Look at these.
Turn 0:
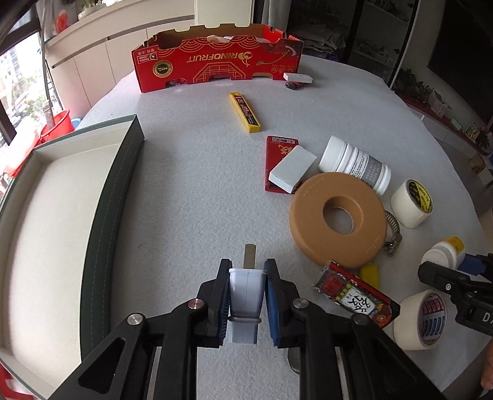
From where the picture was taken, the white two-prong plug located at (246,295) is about 94 millimetres away.
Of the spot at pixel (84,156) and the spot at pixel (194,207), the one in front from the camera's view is the spot at pixel (194,207).
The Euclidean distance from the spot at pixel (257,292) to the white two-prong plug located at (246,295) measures 6 millimetres.
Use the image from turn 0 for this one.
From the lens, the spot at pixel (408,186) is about 158 millimetres away.
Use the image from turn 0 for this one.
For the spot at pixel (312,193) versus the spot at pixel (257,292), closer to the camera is the spot at pixel (257,292).
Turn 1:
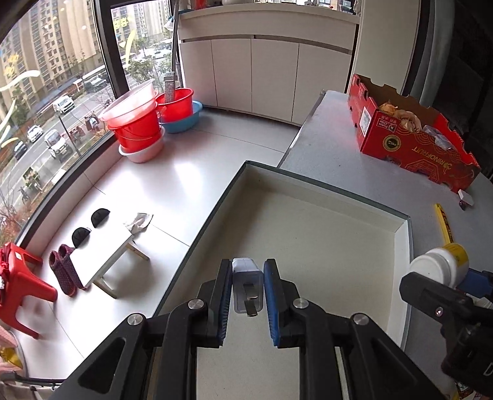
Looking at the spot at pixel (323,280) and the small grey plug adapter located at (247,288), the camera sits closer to the small grey plug adapter located at (247,288).
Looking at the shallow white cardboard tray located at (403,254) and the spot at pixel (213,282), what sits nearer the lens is the spot at pixel (213,282).
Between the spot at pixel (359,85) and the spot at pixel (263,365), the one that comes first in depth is the spot at pixel (263,365).
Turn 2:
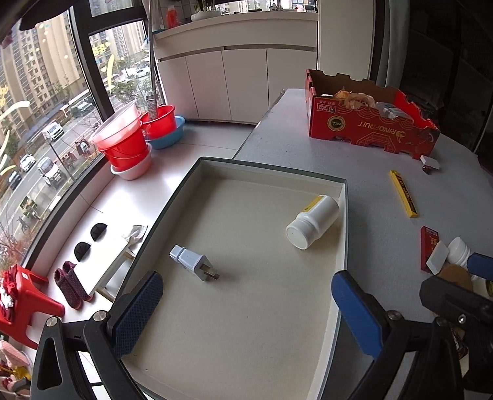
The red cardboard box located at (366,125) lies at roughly 306 millimetres from the camera.
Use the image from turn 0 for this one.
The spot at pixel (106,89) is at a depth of 954 millimetres.
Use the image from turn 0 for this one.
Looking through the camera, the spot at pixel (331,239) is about 132 millimetres away.
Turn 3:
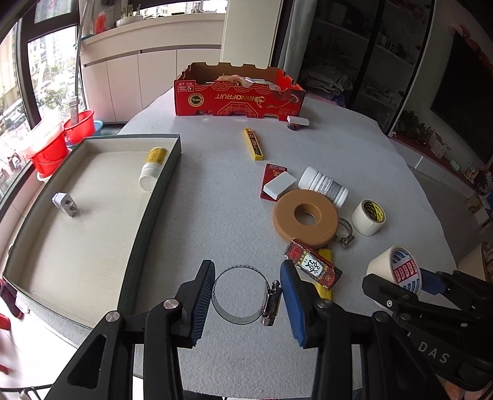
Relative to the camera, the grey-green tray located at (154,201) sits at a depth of 212 millimetres.
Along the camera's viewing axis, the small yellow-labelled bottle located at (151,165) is 238 millimetres out.
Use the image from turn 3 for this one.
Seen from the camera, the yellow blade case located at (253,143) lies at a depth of 349 millimetres.
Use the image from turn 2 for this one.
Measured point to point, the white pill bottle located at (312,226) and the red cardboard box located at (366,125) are 255 millimetres apart.
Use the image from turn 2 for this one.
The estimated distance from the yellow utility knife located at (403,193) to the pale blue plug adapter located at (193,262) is 314 millimetres.
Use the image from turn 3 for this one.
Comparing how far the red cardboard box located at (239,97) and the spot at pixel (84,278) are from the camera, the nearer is the spot at pixel (84,278).
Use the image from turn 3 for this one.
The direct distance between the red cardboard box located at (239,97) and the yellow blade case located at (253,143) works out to 139 millimetres.
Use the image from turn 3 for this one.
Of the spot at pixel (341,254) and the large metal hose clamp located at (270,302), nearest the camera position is the large metal hose clamp located at (270,302).
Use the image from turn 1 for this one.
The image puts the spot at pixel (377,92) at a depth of 379 millimetres.
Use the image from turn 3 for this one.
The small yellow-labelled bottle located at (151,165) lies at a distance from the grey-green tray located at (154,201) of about 55 millimetres.
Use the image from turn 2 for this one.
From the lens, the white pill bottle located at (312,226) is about 193 millimetres away.
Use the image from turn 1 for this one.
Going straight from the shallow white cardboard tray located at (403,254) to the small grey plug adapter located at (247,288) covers 176 millimetres.
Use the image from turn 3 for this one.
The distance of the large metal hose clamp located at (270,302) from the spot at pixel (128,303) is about 130 millimetres.
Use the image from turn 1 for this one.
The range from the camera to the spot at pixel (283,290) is 84 millimetres.
